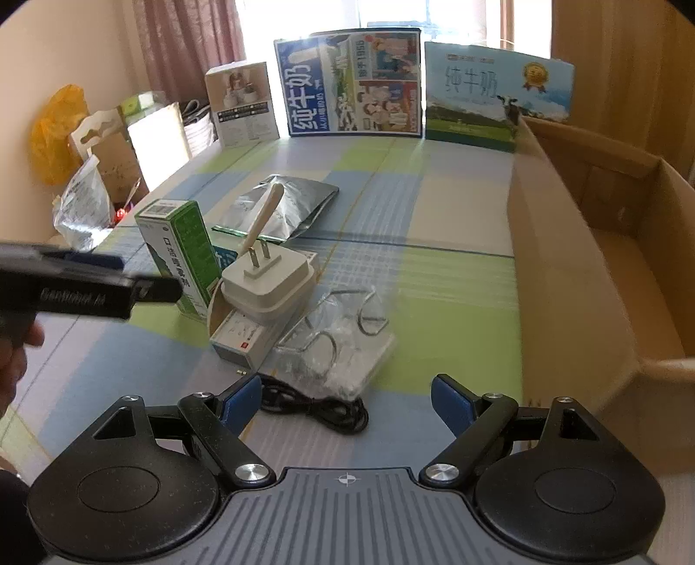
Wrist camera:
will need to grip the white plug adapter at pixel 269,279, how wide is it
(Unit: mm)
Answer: 64 millimetres, roughly.
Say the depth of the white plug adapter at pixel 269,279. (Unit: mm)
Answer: The white plug adapter at pixel 269,279 sits about 233 millimetres away.
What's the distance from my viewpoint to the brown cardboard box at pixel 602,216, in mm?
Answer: Estimated at 306 millimetres.
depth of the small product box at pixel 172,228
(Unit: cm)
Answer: Depth: 20.3 centimetres.
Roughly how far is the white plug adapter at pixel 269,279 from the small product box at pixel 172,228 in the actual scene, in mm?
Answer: Somewhere around 81 millimetres.
